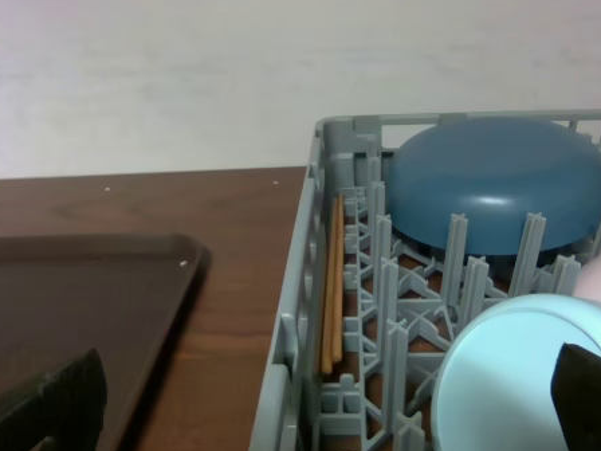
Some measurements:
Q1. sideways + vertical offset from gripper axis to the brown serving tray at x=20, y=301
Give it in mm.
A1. left by 275 mm, then down by 148 mm

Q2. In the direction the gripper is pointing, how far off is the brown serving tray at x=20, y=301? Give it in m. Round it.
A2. 0.24 m

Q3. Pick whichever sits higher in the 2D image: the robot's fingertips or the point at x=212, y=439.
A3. the robot's fingertips

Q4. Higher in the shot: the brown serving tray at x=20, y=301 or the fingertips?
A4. the brown serving tray at x=20, y=301

